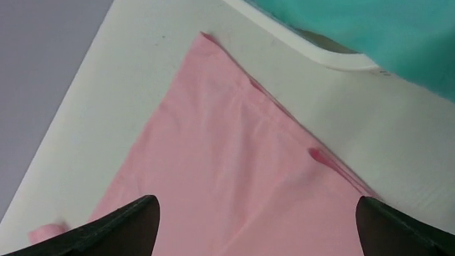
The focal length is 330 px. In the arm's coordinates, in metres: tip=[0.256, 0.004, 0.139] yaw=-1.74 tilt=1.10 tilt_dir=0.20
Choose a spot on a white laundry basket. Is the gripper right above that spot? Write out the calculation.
White laundry basket: pixel (347, 61)
Spot straight below the gripper: (357, 197)
Error right in the image ≈ 0.025 m, after correcting for the viewing angle (in raw pixels, the point is left of the landing spot)
Error up in the image ≈ 0.080 m
Image right, in the arm's axes = (cos(yaw), sin(yaw)) = (cos(-1.74), sin(-1.74)) = (-0.168, -0.986)
Image up, in the arm's axes = (-sin(yaw), cos(yaw)) = (0.986, -0.168)
Move = error right · image right + error up · image up = 0.025 · (-0.168, -0.986) + 0.080 · (0.986, -0.168) = (0.075, -0.038) m
Target = tip + move = (0.256, 0.004) + (0.075, -0.038) = (0.331, -0.034) m
Length of the move = √(0.075² + (-0.038)²) = 0.084 m
Lined up (within 0.02 m)? 0.084 ≥ 0.02, so no
